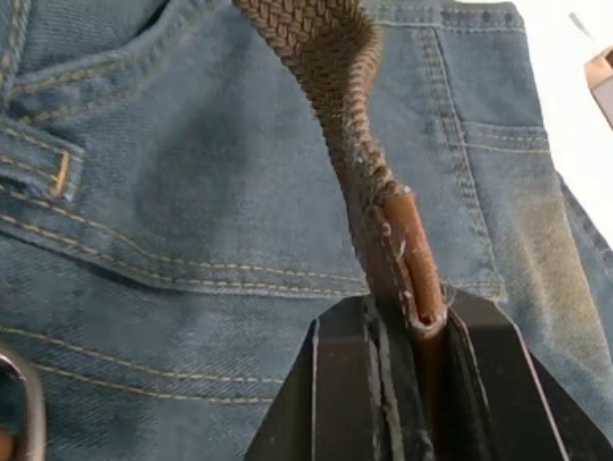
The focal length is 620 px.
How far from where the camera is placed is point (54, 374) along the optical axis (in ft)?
0.45

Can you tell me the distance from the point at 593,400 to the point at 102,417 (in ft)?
0.69

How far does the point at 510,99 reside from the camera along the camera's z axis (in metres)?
0.34

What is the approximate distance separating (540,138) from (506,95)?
0.100 ft

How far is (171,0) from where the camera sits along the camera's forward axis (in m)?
0.22

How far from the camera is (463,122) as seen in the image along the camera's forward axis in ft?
1.03

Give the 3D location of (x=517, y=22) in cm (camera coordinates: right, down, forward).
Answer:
(11.4, -11.3, 33.5)

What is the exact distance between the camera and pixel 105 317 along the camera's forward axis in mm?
155

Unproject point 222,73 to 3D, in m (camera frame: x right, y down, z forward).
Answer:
(-0.030, -0.056, 0.231)

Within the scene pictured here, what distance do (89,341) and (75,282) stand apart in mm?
15

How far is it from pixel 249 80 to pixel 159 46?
0.145 feet

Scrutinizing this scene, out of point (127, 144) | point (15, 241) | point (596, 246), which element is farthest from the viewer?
point (596, 246)

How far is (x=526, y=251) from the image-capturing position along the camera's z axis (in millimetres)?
298

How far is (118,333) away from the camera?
15.6 cm

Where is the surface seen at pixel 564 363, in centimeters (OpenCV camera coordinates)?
(11.6, 6.0, 26.7)

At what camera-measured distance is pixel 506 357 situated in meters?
0.07

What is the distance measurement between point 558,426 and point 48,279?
12.2 centimetres

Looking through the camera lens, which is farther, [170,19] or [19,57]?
[170,19]

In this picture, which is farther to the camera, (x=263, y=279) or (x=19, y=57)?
(x=263, y=279)

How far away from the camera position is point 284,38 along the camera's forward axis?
110mm

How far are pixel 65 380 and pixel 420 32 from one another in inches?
10.04

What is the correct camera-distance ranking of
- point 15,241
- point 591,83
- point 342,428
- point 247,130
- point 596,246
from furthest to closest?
point 591,83 → point 596,246 → point 247,130 → point 15,241 → point 342,428

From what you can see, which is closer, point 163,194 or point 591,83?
point 163,194
